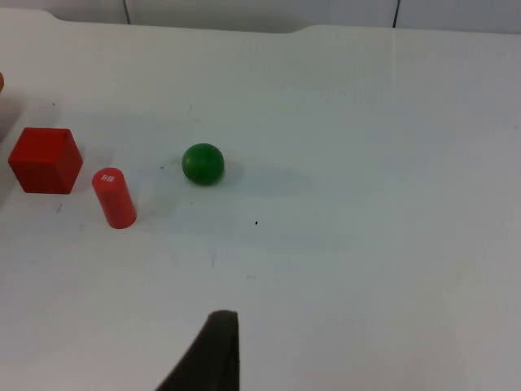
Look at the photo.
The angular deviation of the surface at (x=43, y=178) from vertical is 2 degrees.
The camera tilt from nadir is 42 degrees.
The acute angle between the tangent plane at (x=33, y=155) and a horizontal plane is 6 degrees.
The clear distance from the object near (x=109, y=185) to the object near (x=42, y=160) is 0.060 m.
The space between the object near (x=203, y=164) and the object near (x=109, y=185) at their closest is 0.062 m.
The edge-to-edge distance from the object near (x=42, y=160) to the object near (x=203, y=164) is 0.115 m.
